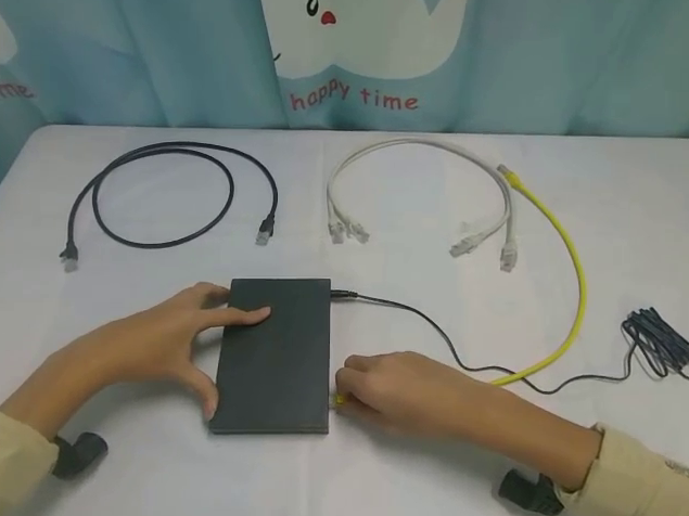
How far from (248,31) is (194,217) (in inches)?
9.05

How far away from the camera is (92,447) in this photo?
418mm

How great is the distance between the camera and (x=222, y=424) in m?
0.449

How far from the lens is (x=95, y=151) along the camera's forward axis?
646 millimetres

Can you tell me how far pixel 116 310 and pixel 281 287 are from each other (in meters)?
0.171

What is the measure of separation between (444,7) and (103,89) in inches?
16.54

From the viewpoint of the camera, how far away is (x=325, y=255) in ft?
1.829

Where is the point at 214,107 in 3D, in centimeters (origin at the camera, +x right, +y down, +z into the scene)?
(-16.4, -21.1, 63.9)

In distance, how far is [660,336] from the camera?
0.495m

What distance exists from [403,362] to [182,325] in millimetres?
184

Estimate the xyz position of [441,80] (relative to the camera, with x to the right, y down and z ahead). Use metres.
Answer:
(0.114, -0.233, 0.592)

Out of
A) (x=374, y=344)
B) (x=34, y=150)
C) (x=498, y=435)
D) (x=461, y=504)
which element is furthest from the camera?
(x=34, y=150)

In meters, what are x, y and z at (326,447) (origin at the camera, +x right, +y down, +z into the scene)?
(-0.015, 0.180, 0.449)

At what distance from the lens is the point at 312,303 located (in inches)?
19.66

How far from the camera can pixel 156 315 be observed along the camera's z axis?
430 mm

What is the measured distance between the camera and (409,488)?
1.404 feet

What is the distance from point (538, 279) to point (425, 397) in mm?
230

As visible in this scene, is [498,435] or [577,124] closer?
[498,435]

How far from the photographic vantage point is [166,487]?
1.391 feet

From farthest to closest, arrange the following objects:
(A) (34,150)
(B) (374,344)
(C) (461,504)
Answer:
1. (A) (34,150)
2. (B) (374,344)
3. (C) (461,504)

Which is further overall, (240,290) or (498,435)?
(240,290)

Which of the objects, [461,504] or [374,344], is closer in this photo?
[461,504]

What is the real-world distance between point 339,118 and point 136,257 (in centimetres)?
32.2
